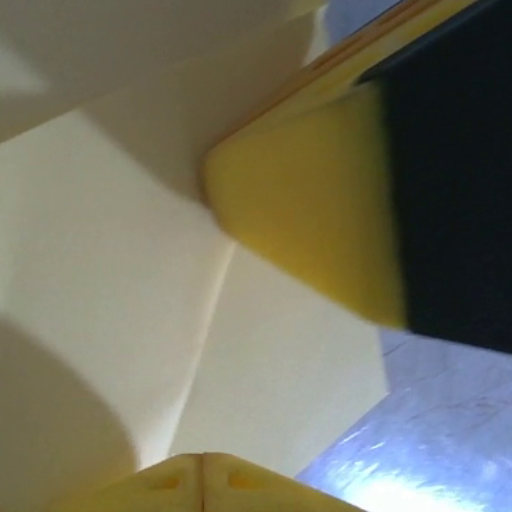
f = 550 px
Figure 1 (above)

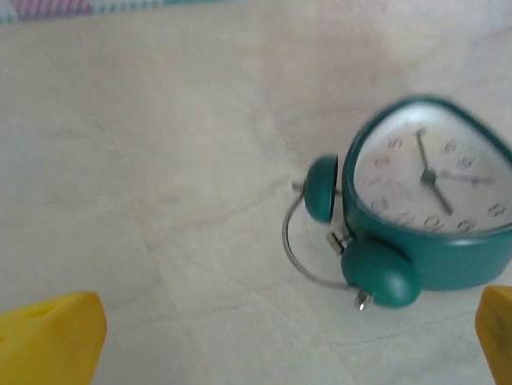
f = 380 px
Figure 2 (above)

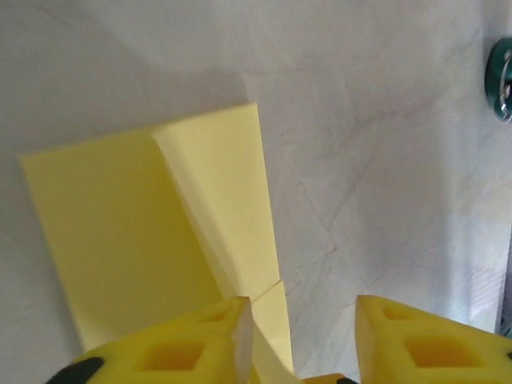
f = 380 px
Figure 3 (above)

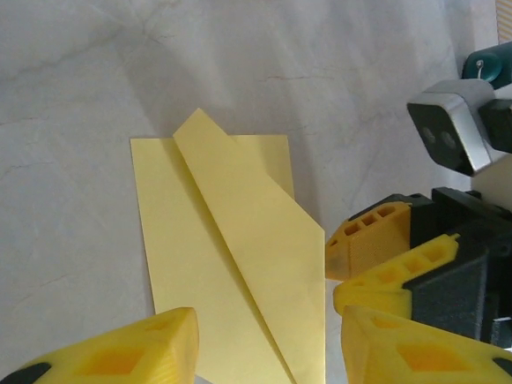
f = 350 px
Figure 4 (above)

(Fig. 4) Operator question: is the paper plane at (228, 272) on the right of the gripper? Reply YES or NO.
NO

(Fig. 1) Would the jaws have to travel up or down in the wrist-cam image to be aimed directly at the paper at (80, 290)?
It has to go up to point at the paper at (80, 290).

